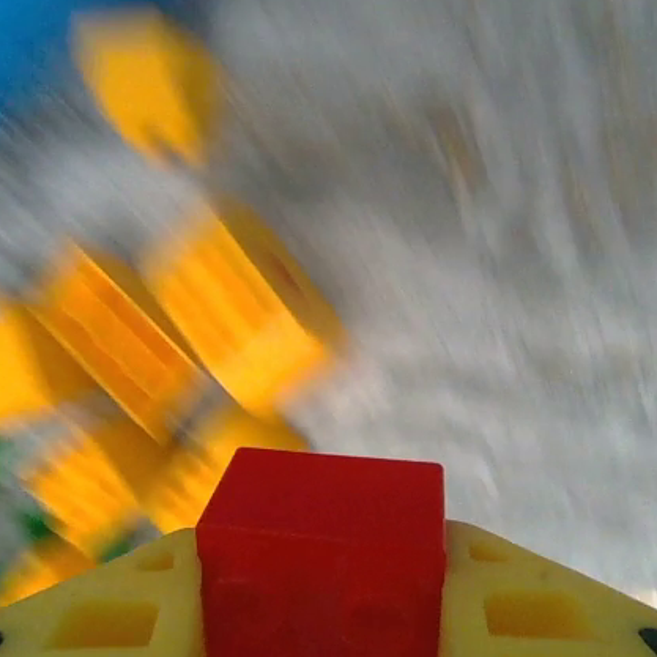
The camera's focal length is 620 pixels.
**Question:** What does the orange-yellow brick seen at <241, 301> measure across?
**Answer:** ~56 millimetres

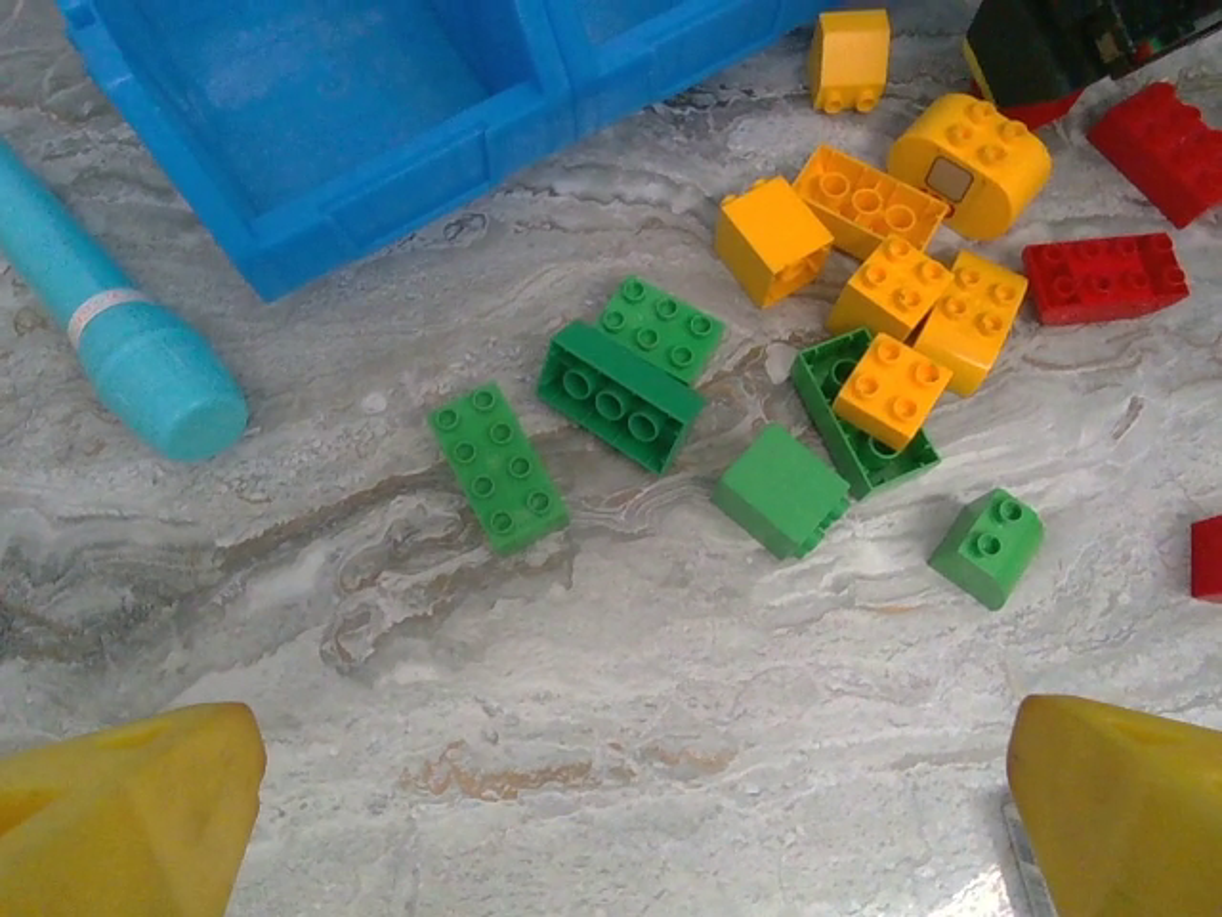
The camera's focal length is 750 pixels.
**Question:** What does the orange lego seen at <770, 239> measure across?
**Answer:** ~40 millimetres

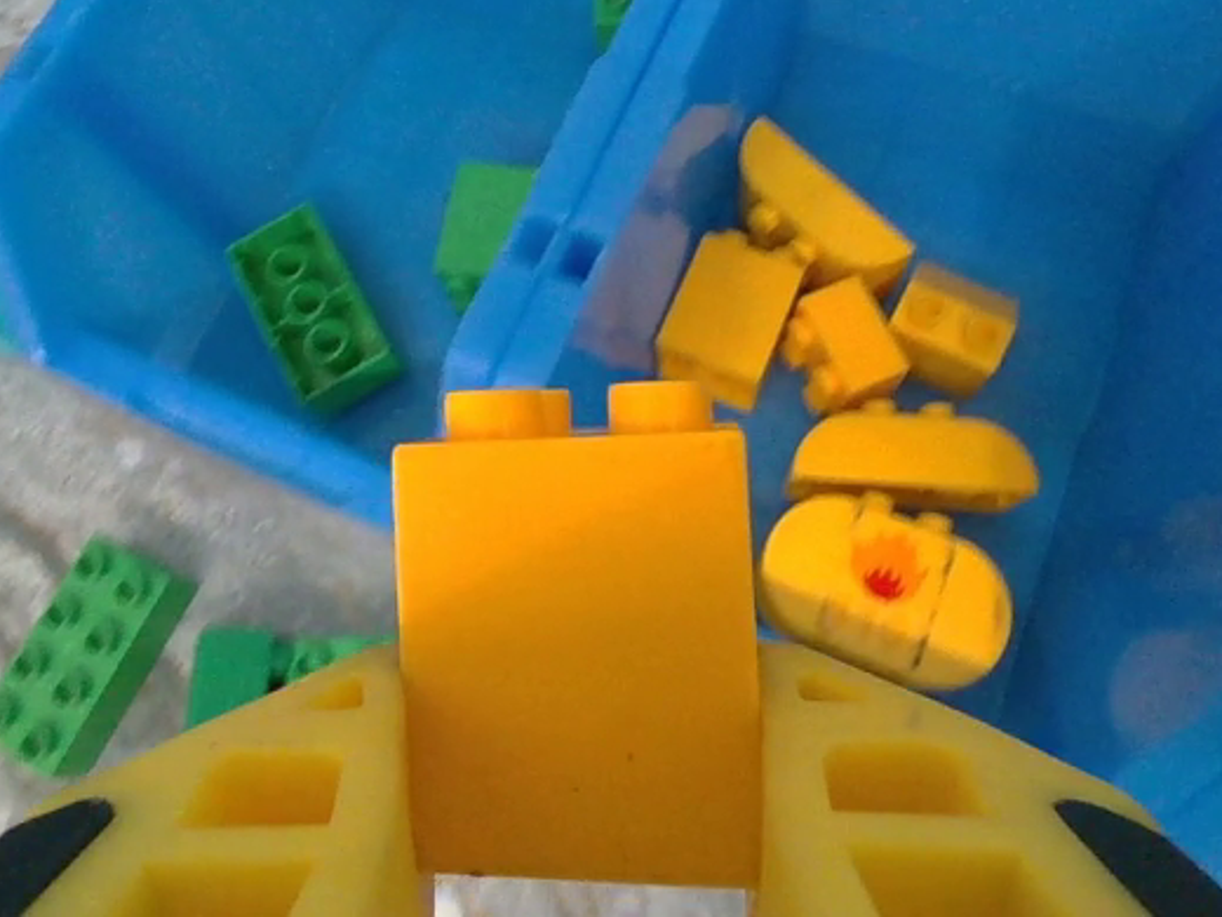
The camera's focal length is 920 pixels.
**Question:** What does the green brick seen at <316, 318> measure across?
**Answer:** ~33 millimetres

